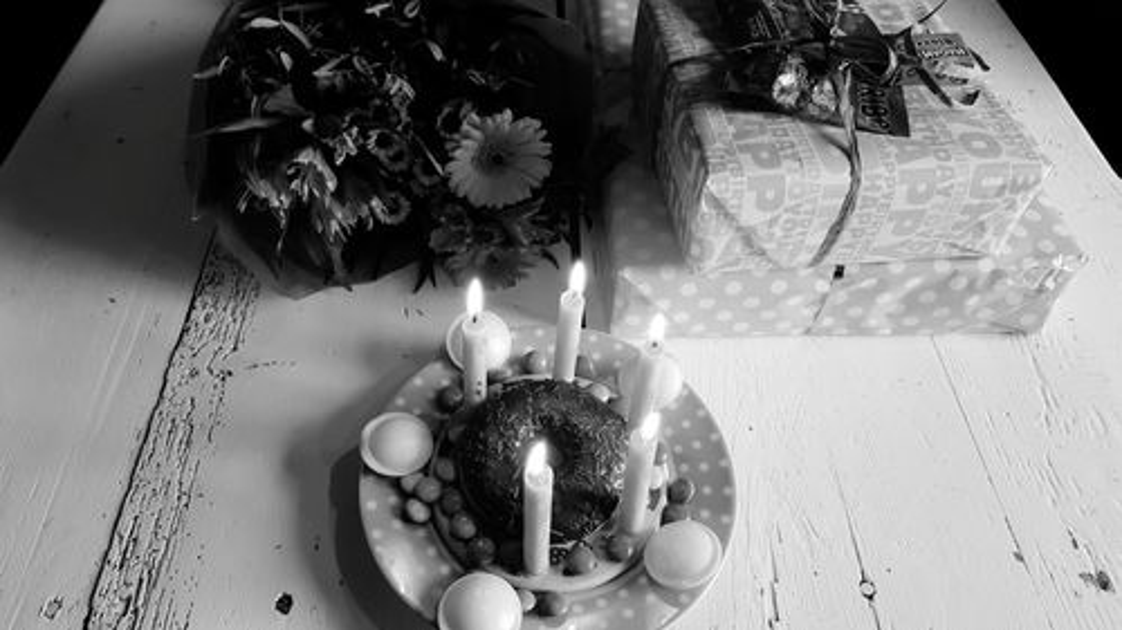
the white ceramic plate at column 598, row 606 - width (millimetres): 208
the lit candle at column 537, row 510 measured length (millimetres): 68
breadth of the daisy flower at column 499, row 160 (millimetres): 66
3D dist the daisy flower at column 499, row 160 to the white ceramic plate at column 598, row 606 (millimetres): 285
